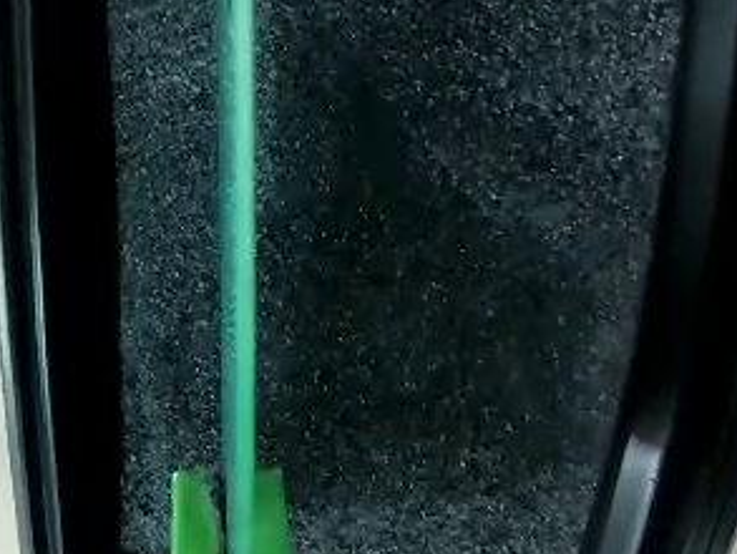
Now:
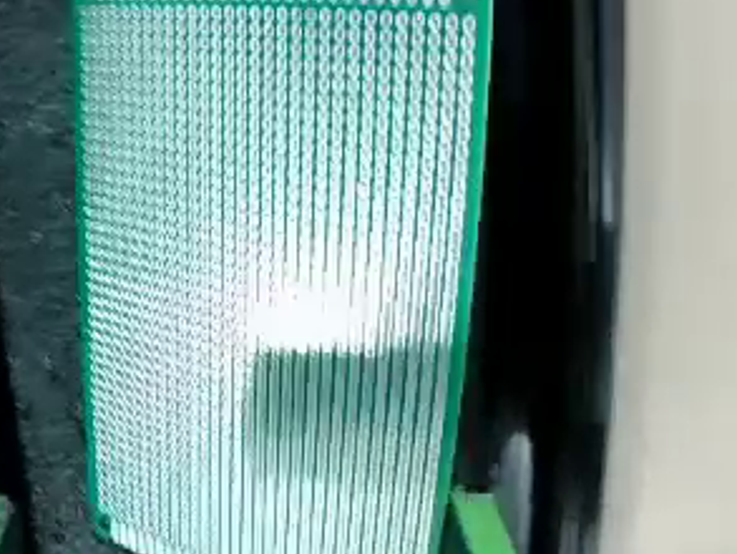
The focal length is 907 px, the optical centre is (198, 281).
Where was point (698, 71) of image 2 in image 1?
out of view
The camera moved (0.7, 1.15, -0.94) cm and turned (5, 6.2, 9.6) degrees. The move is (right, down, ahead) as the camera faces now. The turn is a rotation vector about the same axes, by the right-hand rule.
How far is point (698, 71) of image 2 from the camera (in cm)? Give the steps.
Same point in image 1: out of view, so can't triangulate
Estimated depth ~ 14.2 cm
